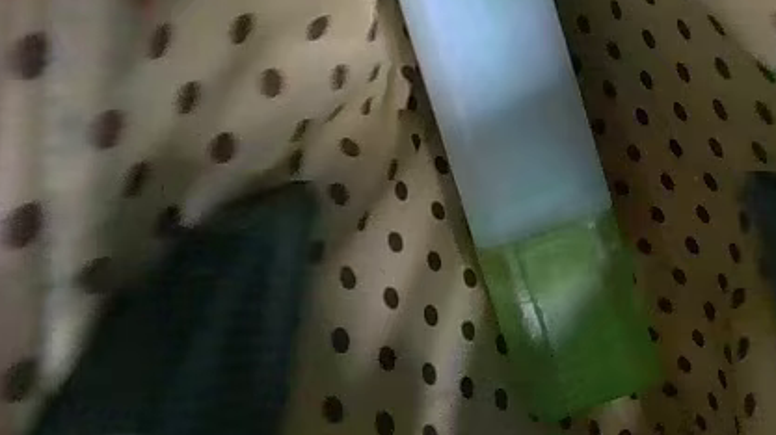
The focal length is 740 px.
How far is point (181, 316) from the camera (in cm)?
6.6
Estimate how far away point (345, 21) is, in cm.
10.4
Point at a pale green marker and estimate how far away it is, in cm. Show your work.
Pixel: (473, 84)
Edge pixels: (434, 112), (574, 71)
Apparent span = √((574 - 434)² + (112 - 71)²) = 146 px
Actual span ≈ 2.6 cm
Distance from the camera = focal length × actual span / apparent span = 740 × 2.6 / 146 = 13.2 cm
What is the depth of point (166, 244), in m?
0.077
